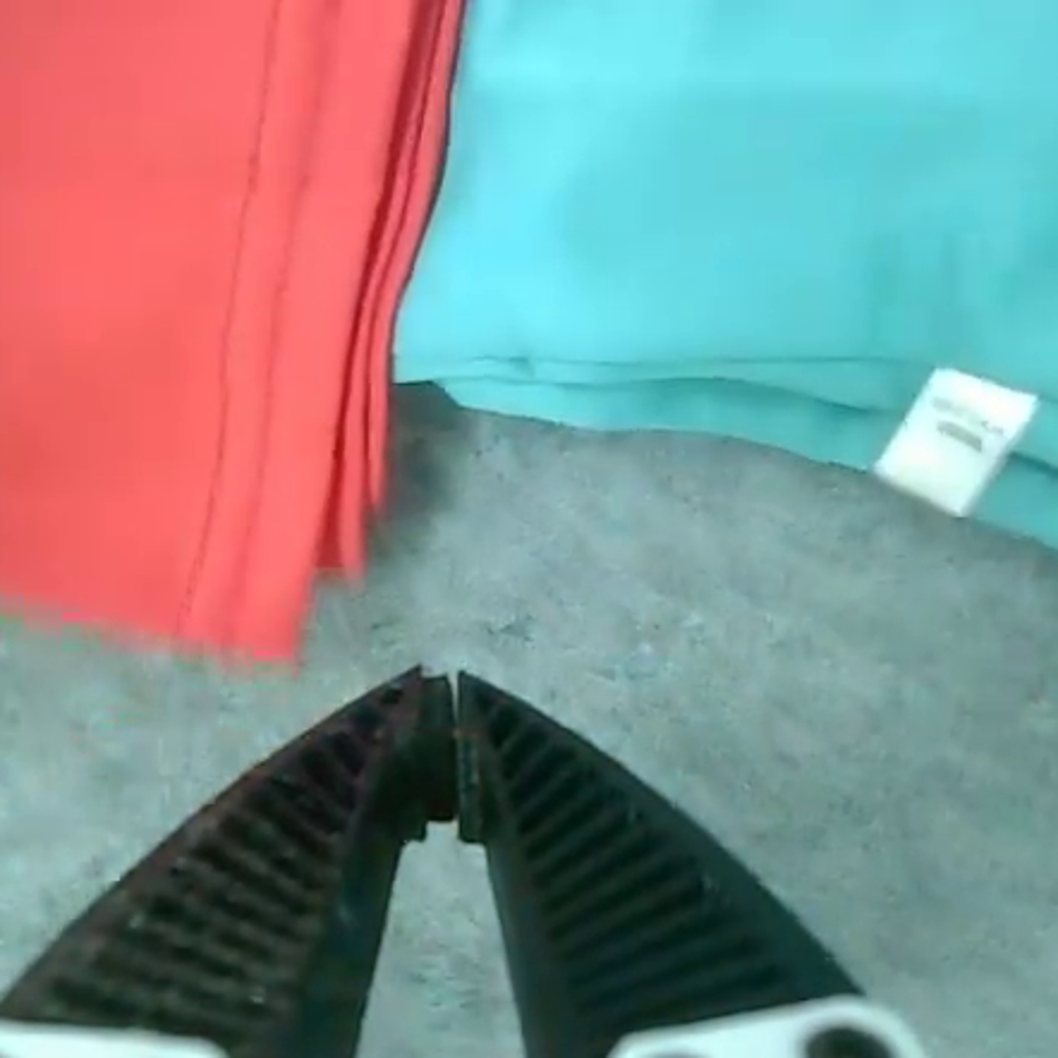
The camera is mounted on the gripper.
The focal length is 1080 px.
true width of the white label at (953, 439) (centimetres) = 1.5
the teal shirt at (834, 216) distance to camera (centimetres) = 13.6
